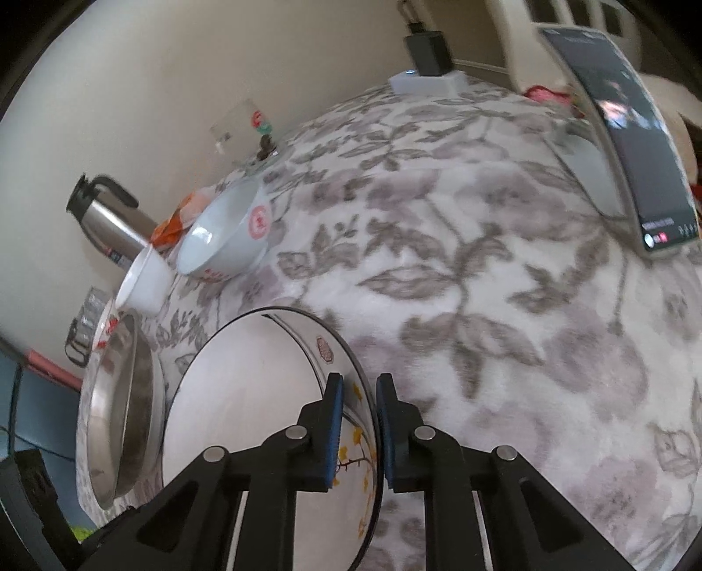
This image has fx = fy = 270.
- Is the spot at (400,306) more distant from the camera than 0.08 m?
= yep
